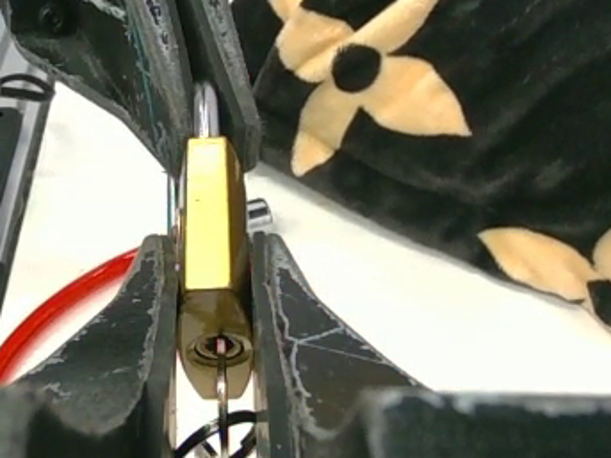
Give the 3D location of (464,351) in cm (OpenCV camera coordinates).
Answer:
(8.9, 6.9, 45.6)

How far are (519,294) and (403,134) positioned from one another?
0.121 m

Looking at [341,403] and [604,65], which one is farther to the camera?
[604,65]

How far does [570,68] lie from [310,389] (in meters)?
0.373

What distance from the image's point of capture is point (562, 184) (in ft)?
1.413

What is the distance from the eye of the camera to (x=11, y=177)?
1.712ft

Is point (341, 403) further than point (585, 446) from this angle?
Yes

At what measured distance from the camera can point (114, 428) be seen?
5.0cm

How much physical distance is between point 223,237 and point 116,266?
0.368 metres

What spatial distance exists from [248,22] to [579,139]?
233 mm

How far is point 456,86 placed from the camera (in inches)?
17.30

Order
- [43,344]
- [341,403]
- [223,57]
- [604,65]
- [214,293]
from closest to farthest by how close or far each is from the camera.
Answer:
1. [341,403]
2. [214,293]
3. [223,57]
4. [604,65]
5. [43,344]

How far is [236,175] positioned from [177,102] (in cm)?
2.3

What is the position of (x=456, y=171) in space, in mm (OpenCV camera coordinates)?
(87, -34, 460)

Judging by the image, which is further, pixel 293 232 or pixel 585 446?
pixel 293 232

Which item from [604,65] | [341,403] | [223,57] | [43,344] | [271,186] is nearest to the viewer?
[341,403]

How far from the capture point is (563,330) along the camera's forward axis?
0.471 metres

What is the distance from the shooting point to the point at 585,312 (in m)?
0.481

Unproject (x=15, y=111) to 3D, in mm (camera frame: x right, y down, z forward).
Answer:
(-222, -90, 566)

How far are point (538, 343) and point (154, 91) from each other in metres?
0.367

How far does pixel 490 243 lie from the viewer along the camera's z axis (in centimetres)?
48.5

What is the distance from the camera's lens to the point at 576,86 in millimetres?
410

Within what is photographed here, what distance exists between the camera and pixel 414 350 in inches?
17.93
